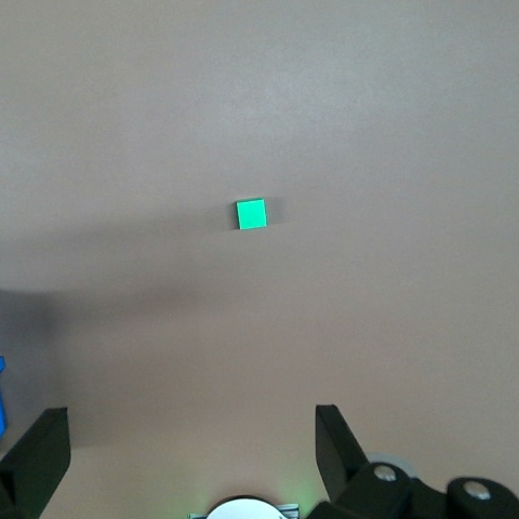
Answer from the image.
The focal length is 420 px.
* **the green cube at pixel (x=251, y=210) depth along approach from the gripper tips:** 39.8 centimeters.
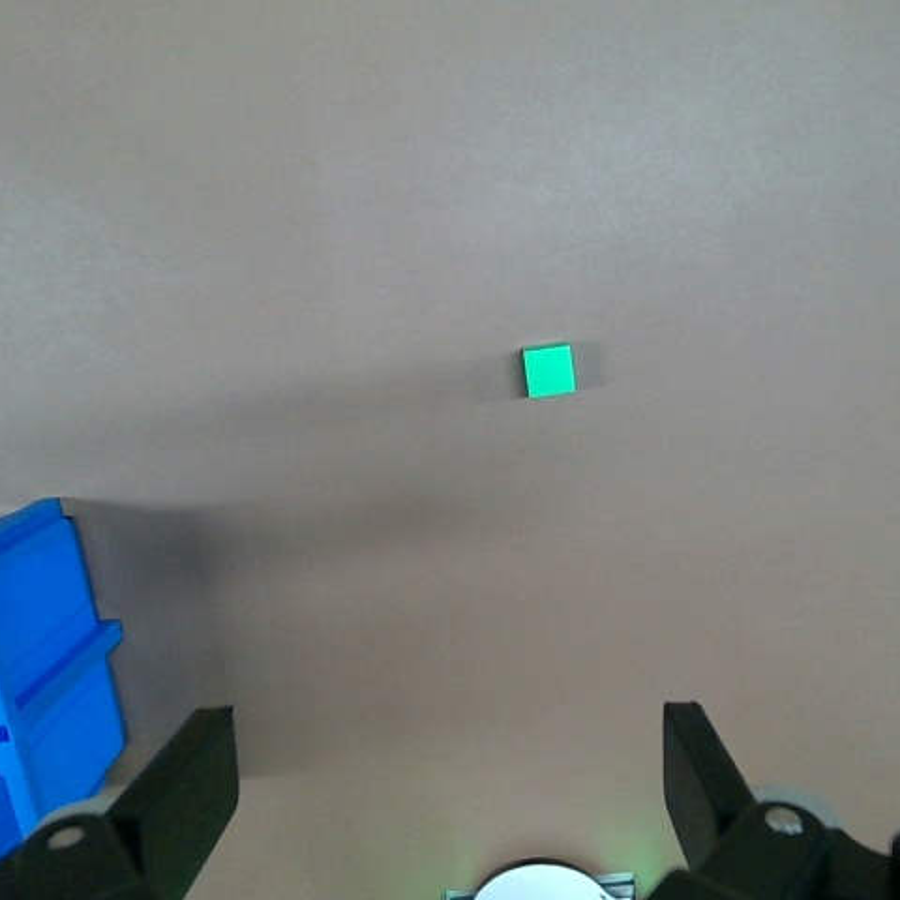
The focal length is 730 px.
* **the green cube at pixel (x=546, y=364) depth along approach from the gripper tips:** 39.7 centimeters.
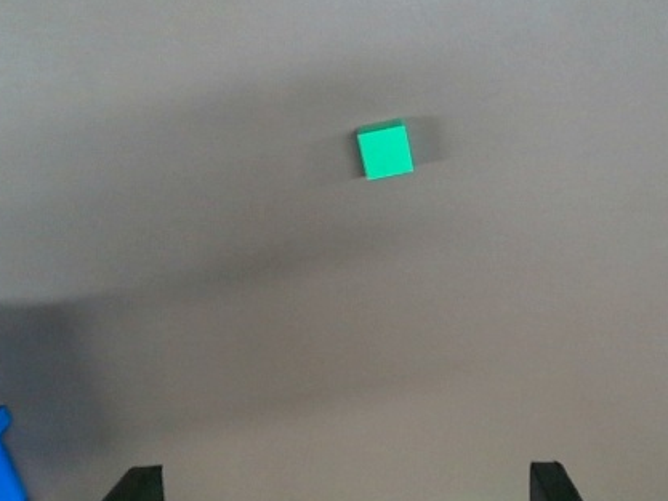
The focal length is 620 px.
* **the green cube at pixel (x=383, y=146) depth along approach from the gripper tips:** 31.6 centimeters.
